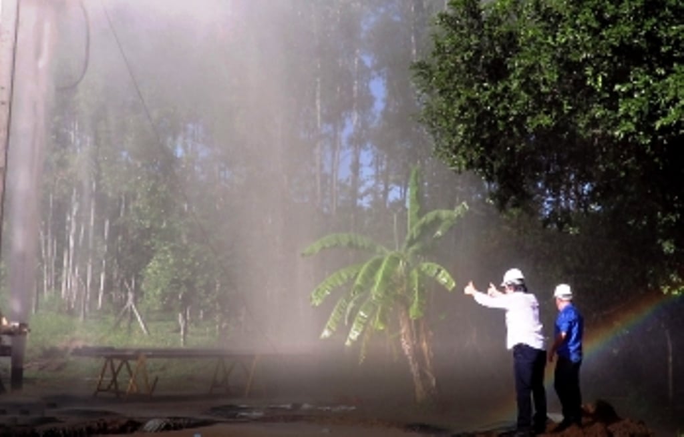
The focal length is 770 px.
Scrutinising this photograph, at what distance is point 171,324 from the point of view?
40500mm

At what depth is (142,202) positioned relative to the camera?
3909 centimetres

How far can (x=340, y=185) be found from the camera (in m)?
42.7

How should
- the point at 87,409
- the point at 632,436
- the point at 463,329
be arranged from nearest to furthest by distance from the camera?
the point at 632,436, the point at 87,409, the point at 463,329

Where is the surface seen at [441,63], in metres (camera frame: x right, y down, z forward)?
(1.56, -2.43, 12.07)

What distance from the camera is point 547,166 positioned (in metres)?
12.6

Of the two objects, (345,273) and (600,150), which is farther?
(345,273)

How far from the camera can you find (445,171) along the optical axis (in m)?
34.8

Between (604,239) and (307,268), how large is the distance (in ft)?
75.4

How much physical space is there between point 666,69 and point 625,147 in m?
2.03

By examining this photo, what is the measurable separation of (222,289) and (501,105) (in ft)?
92.7

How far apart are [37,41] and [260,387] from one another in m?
11.5

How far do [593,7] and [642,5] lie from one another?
0.56 m

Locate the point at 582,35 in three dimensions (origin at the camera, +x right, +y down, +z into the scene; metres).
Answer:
(2.94, -2.24, 9.41)

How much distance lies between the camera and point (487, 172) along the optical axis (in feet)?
40.8

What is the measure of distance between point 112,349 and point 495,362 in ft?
42.7

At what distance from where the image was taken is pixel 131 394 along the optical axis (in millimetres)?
18250

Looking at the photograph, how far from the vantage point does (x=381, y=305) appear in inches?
683

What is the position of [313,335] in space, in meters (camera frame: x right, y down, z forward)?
(-1.32, 5.42, 35.72)

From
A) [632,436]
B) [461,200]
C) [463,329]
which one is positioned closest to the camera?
[632,436]

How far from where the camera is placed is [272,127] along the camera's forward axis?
4128 cm

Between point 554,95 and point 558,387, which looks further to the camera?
point 554,95

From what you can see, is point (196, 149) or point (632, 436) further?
point (196, 149)
